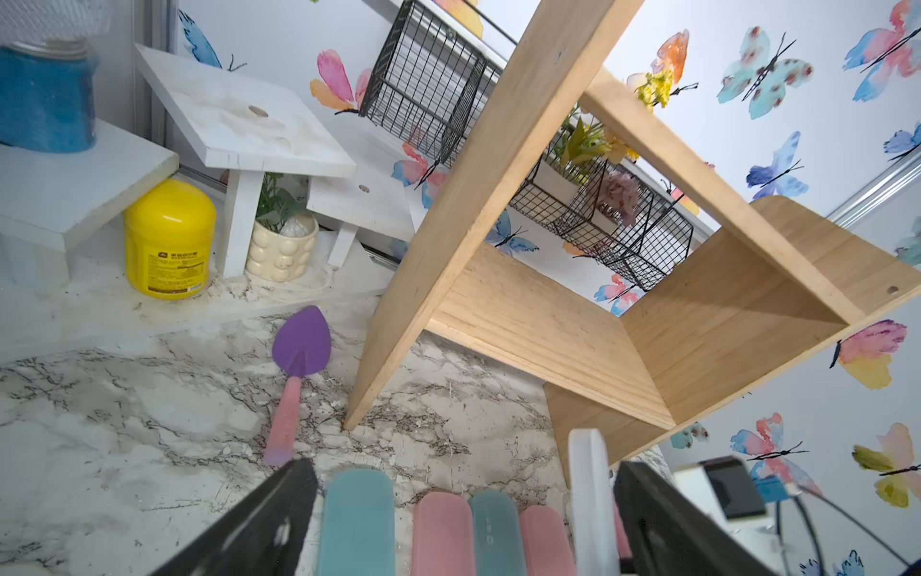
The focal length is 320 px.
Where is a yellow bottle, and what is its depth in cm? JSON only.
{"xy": [171, 219], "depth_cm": 32.0}
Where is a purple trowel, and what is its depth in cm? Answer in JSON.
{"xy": [302, 346], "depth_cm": 44.0}
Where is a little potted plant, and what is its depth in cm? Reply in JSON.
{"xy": [286, 229], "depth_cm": 46.6}
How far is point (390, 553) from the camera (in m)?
0.348
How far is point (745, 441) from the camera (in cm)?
69.7
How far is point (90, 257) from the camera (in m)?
0.365
